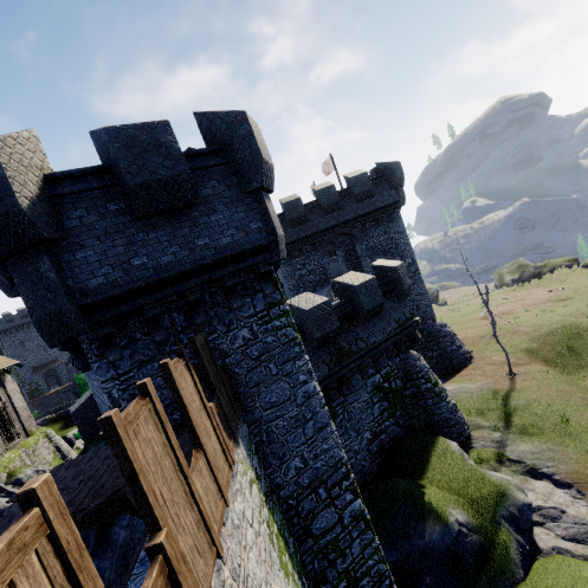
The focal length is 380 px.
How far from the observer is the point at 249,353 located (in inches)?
372

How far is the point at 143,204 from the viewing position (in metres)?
7.69

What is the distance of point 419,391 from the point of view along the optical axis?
64.4 ft

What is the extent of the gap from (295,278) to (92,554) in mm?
21507

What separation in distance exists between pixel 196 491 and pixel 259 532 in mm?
2924

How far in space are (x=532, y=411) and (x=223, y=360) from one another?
18408mm

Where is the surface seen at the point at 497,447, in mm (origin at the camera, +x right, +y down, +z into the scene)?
(9769, 7424, 18408)

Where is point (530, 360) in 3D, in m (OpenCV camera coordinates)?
(15.84, 4.47, 25.89)

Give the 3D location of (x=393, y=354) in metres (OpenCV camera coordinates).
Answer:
(5.06, 3.11, 19.56)

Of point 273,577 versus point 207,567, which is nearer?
point 207,567

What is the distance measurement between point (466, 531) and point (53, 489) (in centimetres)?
1602

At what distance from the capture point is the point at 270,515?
776cm

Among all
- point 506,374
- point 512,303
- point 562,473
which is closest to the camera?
point 562,473

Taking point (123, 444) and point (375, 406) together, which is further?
point (375, 406)

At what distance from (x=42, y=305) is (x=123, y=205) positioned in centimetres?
254

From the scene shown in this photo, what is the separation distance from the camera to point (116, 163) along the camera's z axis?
7.52 meters

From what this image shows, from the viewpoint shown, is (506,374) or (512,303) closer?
(506,374)

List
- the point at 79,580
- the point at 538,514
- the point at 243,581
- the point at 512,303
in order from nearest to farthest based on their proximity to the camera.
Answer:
the point at 79,580 < the point at 243,581 < the point at 538,514 < the point at 512,303

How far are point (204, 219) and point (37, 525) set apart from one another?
7.47 metres

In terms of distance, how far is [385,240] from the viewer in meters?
28.6

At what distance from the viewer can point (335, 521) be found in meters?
10.2

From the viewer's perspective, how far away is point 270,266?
10.1 metres

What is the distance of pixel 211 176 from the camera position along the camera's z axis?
899 cm
